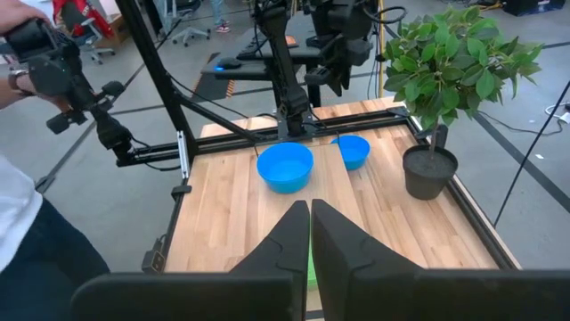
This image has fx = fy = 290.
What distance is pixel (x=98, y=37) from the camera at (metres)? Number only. 4.03
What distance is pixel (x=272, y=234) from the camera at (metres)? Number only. 0.07
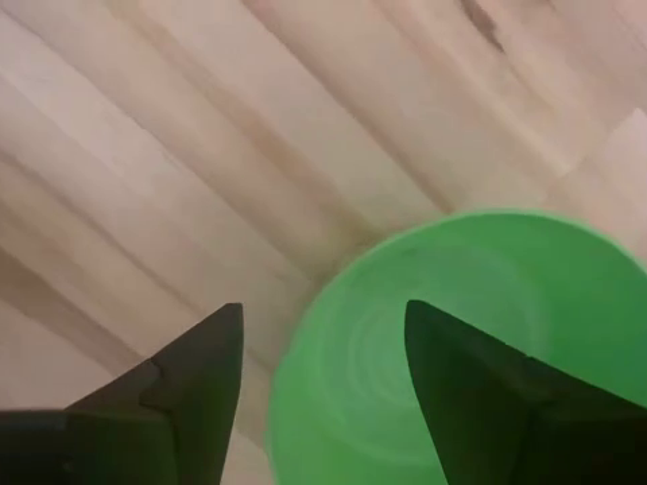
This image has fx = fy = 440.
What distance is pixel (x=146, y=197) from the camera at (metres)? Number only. 0.15
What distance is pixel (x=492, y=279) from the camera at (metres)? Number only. 0.17
